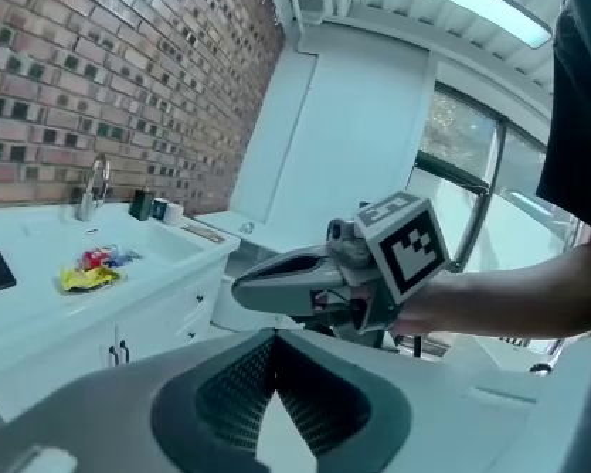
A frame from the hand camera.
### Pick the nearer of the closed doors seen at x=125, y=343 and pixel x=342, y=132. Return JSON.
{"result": "closed doors seen at x=125, y=343"}

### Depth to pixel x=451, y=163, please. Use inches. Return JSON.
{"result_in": 71.9}

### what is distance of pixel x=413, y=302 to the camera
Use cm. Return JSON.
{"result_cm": 18.3}

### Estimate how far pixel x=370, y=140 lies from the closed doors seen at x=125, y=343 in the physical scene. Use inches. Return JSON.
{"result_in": 74.8}

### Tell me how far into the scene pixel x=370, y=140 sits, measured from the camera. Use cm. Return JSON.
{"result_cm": 160.5}

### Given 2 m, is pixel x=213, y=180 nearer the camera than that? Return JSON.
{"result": true}

